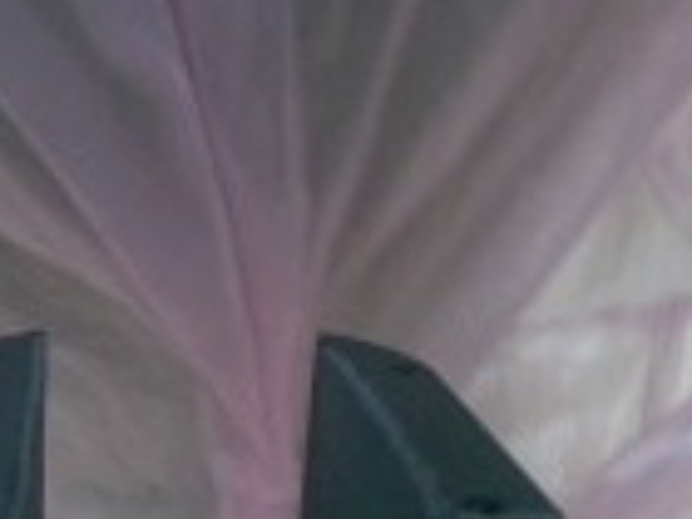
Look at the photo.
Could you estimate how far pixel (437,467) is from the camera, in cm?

8.2 cm

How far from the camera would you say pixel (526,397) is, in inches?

11.1 in

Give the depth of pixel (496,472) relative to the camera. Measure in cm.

8.2 cm

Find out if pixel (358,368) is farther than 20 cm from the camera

no

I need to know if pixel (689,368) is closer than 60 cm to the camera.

yes

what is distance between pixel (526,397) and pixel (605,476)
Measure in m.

0.025 m

